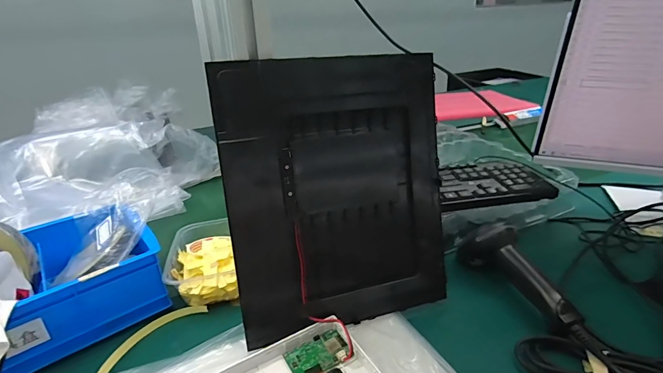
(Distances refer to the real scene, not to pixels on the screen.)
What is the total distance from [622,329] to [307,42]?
777mm

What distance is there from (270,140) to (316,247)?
128 mm

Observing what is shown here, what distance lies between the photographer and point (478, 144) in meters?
0.833

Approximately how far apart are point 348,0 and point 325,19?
82 mm

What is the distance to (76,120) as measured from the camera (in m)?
0.852

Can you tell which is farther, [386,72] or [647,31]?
[647,31]

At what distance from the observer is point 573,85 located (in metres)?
0.541

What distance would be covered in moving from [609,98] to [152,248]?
669 millimetres

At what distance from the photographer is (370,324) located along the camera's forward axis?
428 millimetres

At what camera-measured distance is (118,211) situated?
1.731 feet

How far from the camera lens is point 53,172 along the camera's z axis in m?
0.694

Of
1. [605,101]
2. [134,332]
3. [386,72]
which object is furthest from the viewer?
[605,101]

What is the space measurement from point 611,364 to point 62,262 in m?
0.693

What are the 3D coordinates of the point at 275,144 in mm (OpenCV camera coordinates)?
(-56, -42, 368)

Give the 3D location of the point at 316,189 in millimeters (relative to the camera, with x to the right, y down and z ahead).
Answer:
(-16, 3, 397)

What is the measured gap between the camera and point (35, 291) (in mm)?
440

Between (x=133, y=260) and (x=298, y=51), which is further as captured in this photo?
(x=298, y=51)

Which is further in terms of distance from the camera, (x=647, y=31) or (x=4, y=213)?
(x=4, y=213)

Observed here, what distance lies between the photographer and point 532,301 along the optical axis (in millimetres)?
445

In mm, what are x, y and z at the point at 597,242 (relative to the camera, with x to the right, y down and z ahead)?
(410, 86, 572)

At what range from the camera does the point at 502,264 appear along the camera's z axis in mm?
479

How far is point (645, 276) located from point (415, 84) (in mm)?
400

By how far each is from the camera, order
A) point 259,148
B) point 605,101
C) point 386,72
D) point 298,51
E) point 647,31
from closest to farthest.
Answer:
point 259,148 → point 386,72 → point 647,31 → point 605,101 → point 298,51
